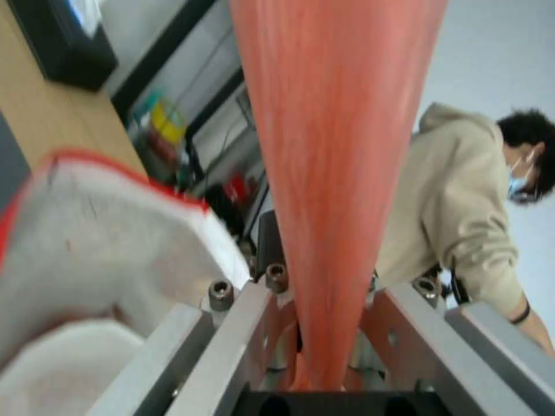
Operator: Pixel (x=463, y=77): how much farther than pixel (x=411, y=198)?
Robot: 134.5cm
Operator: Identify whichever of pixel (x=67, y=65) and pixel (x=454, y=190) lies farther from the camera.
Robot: pixel (x=454, y=190)
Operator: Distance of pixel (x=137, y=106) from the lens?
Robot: 97.9cm
